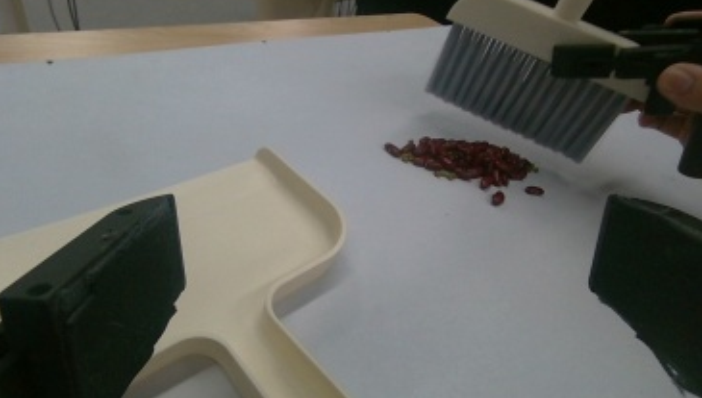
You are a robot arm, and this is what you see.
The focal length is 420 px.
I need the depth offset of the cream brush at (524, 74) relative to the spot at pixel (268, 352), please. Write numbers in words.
one hundred fifty-six millimetres
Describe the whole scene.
A cream dustpan lies on a pale surface, near a small pile of dark red, bean-like pieces. A brush is held above the surface beside the pile, with part of a hand visible at the right edge. The dark jaws of a gripper show at both sides of the view.
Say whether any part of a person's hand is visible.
Yes, at the right edge.
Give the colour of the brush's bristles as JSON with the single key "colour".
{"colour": "grey"}
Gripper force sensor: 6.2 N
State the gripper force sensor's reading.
6.2 N
